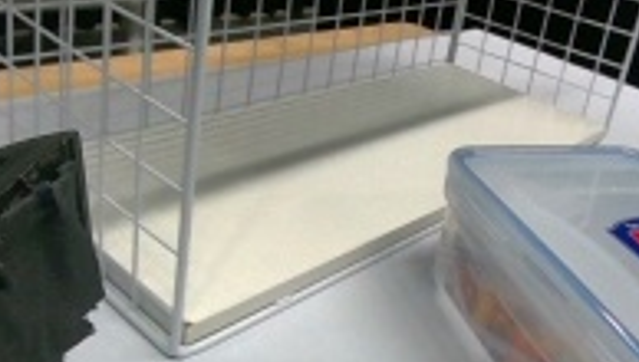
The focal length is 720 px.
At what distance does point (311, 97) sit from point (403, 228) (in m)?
0.166

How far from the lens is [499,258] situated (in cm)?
28.2

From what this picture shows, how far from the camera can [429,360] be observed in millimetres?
300

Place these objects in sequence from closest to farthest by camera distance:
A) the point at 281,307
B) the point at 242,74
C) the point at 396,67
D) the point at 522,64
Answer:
1. the point at 281,307
2. the point at 242,74
3. the point at 396,67
4. the point at 522,64

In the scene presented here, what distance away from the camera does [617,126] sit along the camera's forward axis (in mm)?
585

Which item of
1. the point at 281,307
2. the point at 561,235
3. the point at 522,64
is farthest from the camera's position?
the point at 522,64

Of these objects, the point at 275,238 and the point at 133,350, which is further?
the point at 275,238

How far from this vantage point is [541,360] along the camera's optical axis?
0.856ft

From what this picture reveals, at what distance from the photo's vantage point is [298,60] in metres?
0.588

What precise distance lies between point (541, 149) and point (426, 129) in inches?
5.97

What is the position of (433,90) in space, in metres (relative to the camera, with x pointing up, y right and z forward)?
(0.072, 0.090, 0.557)

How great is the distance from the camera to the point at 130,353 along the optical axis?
0.921ft

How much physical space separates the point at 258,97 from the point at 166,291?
0.735 ft

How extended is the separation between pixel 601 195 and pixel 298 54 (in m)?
0.347

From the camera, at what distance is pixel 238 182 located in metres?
0.382

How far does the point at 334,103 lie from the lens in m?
0.502

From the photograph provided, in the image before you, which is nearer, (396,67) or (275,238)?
(275,238)

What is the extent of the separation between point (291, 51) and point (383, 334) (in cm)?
35.0

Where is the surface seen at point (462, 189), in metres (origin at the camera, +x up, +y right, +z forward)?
(-0.003, 0.062, 0.303)

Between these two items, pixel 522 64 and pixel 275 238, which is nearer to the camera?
pixel 275 238

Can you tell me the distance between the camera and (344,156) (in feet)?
1.410

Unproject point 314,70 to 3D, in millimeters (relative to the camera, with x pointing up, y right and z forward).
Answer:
(89, -3, 573)

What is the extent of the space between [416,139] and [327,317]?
184 mm
